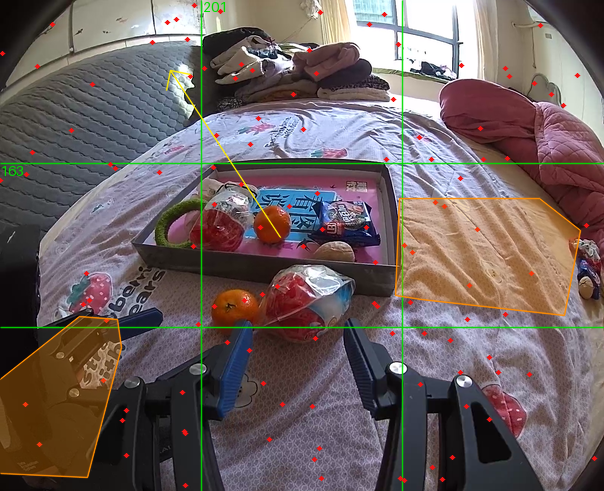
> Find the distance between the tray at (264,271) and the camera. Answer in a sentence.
The photo places the tray at (264,271) at a depth of 20.3 cm.
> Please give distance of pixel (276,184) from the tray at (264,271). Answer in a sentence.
The estimated distance from the tray at (264,271) to pixel (276,184) is 19.2 cm.
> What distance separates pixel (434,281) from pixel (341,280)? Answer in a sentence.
Pixel (434,281) and pixel (341,280) sit about 10.4 cm from each other.
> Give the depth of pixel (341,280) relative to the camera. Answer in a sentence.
Relative to the camera, pixel (341,280) sits at a depth of 15.5 cm.
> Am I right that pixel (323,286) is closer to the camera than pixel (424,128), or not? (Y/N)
Y
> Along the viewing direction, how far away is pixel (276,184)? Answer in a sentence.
The estimated depth of pixel (276,184) from the camera is 34.5 cm.
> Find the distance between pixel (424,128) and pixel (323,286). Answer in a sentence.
Taking depth into account, pixel (424,128) and pixel (323,286) are 65.7 cm apart.
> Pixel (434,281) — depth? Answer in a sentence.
Relative to the camera, pixel (434,281) sits at a depth of 19.1 cm.
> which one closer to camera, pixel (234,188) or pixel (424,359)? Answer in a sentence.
Depth-wise, of pixel (234,188) and pixel (424,359), the nearer is pixel (424,359).
